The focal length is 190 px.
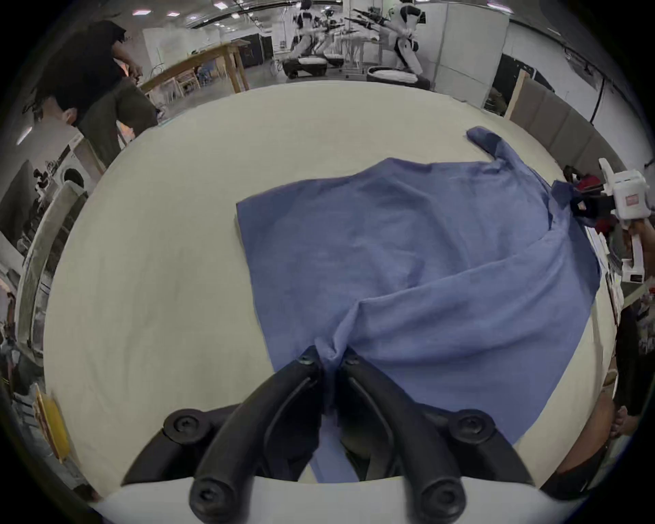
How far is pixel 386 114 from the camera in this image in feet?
1.048

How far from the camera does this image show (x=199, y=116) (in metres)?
0.395

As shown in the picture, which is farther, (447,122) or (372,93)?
(372,93)

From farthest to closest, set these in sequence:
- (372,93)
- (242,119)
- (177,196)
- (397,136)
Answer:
(372,93)
(242,119)
(397,136)
(177,196)

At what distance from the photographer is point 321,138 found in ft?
0.840

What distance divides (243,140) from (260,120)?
0.298ft

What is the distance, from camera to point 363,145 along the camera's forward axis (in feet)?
0.803

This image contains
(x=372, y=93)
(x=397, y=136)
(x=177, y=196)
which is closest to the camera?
(x=177, y=196)

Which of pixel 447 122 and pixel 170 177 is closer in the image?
pixel 170 177

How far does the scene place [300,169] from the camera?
0.219 m

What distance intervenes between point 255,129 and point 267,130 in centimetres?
3.2

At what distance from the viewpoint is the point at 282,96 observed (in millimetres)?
402

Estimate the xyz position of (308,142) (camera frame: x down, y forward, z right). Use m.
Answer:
(-0.177, 0.250, -0.028)

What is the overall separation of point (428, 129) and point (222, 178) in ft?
1.243

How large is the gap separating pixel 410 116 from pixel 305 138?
0.260 meters

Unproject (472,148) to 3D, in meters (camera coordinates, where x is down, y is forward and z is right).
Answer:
(-0.228, 0.273, 0.291)

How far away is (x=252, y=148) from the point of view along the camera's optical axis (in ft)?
0.824

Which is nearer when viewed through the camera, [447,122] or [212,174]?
[212,174]

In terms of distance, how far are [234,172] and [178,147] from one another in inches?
10.13

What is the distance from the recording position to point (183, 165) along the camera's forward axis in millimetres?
254

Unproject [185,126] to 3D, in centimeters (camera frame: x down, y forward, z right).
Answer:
(-40.1, 37.2, -41.6)

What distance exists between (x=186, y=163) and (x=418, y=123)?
455mm

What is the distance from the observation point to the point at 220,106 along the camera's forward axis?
0.413 m
